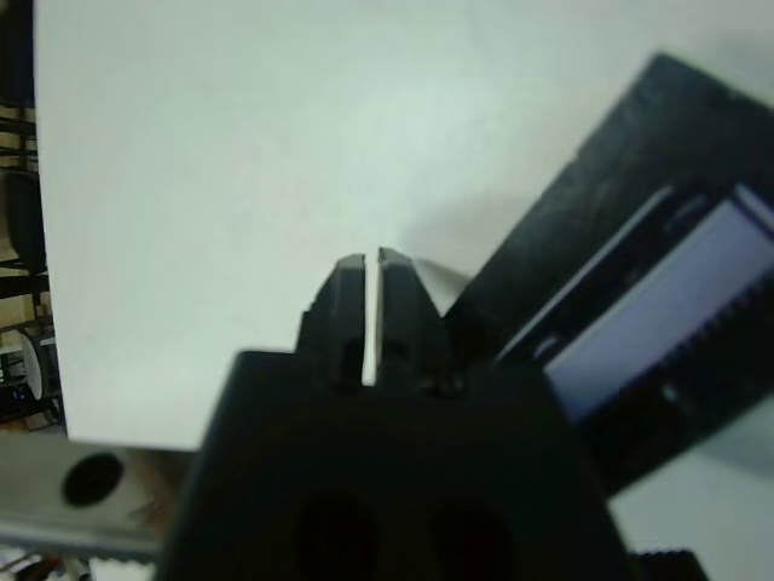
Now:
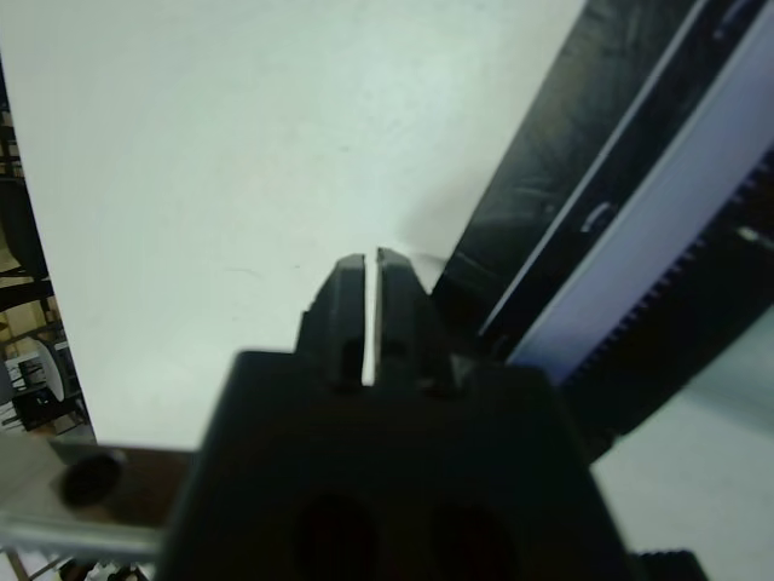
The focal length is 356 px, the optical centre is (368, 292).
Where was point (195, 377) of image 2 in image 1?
[181, 409]
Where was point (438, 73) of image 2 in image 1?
[445, 182]
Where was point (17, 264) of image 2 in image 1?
[15, 255]
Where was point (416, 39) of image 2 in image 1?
[429, 149]
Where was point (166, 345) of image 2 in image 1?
[157, 373]
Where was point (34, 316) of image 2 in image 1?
[24, 310]
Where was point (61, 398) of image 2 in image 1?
[38, 396]
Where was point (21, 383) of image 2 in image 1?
[0, 374]
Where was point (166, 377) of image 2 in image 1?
[152, 403]
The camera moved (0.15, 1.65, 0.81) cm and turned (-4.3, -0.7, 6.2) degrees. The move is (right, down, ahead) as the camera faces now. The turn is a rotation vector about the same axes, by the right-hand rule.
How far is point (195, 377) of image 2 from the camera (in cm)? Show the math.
Match in image 1: (181, 409)
Lens distortion: small
Corrected for the turn = (181, 409) rotated by (4.3, 0.7, -6.2) degrees = (203, 398)
Disparity in y = 398 - 377 = 21 px
Pixels from centre = 398 - 292 = 106 px
Depth = (focal length × move down - pixels from centre × move ahead) / disparity = (356 × 1.65 - 106 × 0.81) / 21 = (587.4 - 85.86) / 21 = 501.54 / 21 = 23.9 cm
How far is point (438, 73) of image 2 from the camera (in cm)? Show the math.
Match in image 1: (445, 182)
Lens distortion: small
Corrected for the turn = (445, 182) rotated by (4.3, 0.7, -6.2) degrees = (438, 143)
Disparity in y = 143 - 73 = 70 px
Pixels from centre = 143 - 292 = -149 px
Depth = (focal length × move down - pixels from centre × move ahead) / disparity = (356 × 1.65 - (-149) × 0.81) / 70 = (587.4 - (-120.69)) / 70 = 708.09 / 70 = 10.1 cm
